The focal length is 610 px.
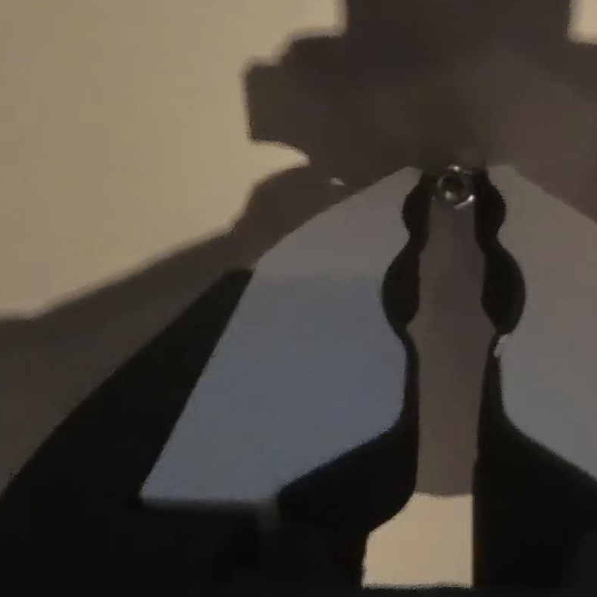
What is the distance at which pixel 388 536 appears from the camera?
0.207m

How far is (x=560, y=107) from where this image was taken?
4.85 inches

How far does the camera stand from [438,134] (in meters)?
0.134

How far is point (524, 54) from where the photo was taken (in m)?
0.120

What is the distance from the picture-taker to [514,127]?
0.128 m

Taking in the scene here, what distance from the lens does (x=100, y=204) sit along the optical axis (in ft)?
0.542
